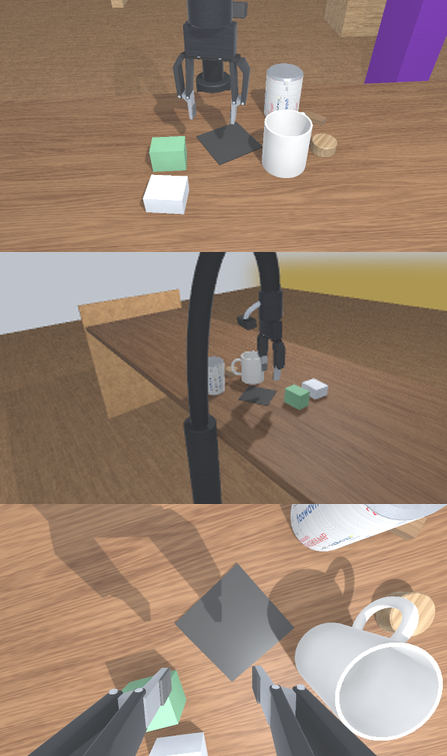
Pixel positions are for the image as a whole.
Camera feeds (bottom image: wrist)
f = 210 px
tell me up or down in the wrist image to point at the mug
down
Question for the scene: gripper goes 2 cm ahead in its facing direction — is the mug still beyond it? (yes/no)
yes
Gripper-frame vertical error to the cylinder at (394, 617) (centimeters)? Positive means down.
-4.5
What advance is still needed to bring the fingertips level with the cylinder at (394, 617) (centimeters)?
5.1
